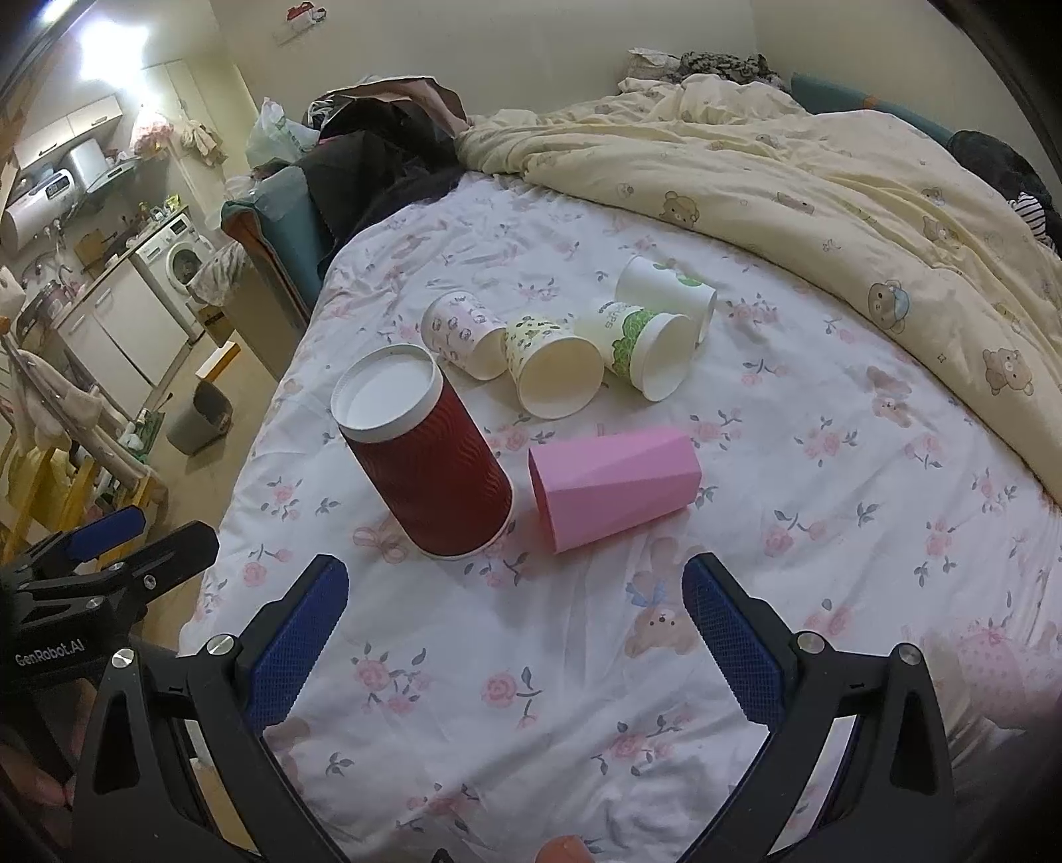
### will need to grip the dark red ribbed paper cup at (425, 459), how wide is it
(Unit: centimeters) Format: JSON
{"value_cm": 6.3}

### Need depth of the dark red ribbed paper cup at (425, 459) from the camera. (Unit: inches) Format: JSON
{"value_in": 7.8}

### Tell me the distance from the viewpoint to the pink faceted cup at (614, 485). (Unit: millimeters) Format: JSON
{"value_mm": 214}

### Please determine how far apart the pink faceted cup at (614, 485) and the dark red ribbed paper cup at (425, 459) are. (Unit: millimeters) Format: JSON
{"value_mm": 100}

